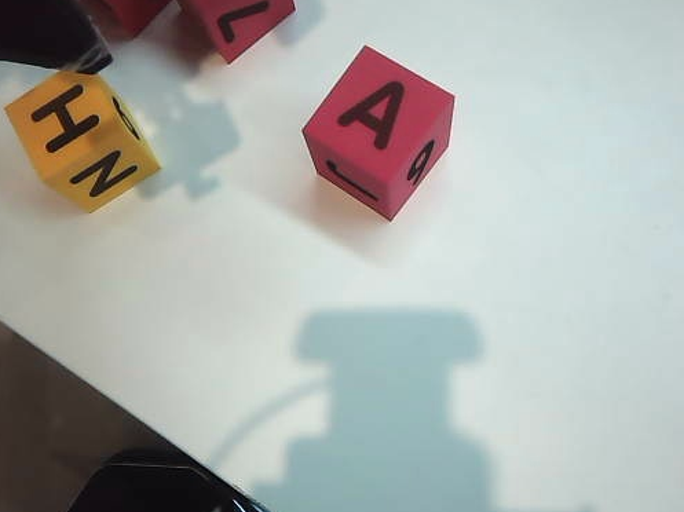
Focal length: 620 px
Prompt: Excluding the object nearer the left edge of the view, which one remains, the yellow block at [81, 139] or the pink block at [379, 132]? Return JSON.
Response: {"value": "the pink block"}

Prompt: Which direction, left or right as seen in the image, should the pink-red block at [146, 6] be nudged to get it closer to the pink block at [379, 132]? Return JSON.
Response: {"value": "right"}

Prompt: A hand reaching in from which edge of the photo is more likely to knock the pink-red block at [146, 6], right or left? Return JSON.
Response: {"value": "left"}

